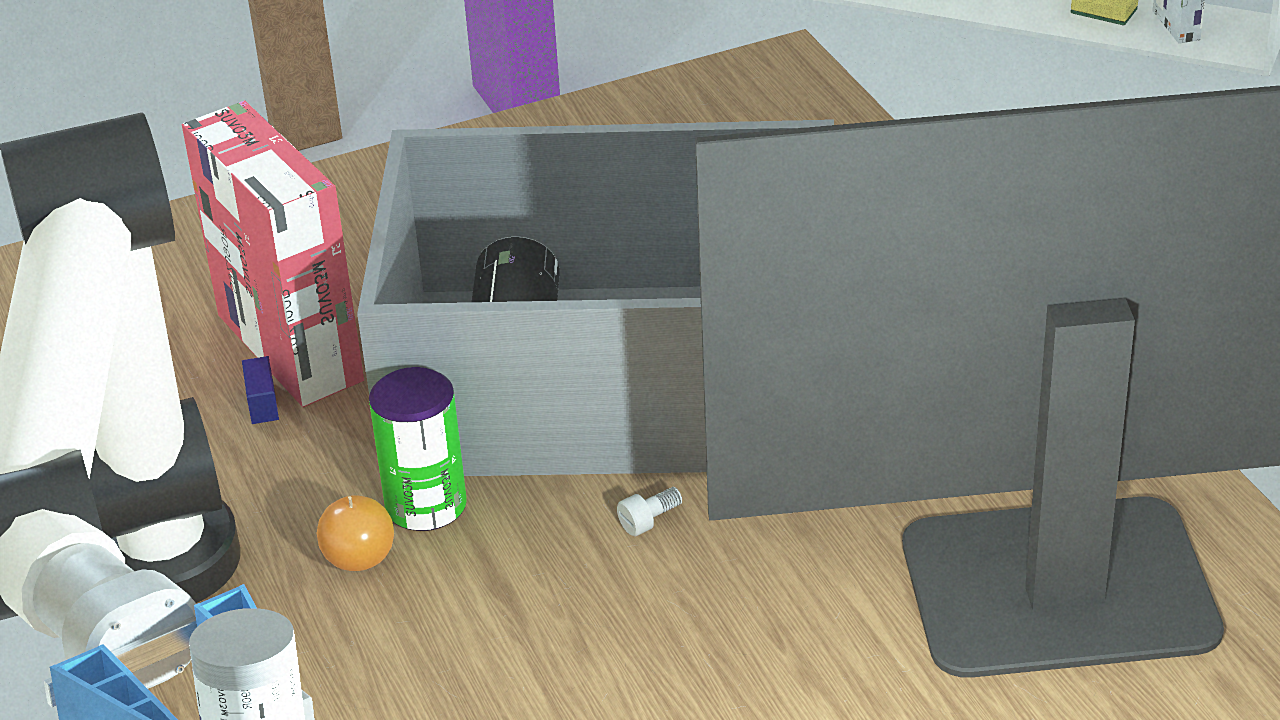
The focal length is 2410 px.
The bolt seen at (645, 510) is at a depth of 1.9m.
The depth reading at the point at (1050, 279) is 1.7m.
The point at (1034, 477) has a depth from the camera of 1.8m.
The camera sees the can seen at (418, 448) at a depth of 1.9m.
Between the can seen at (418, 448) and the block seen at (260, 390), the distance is 0.2m.
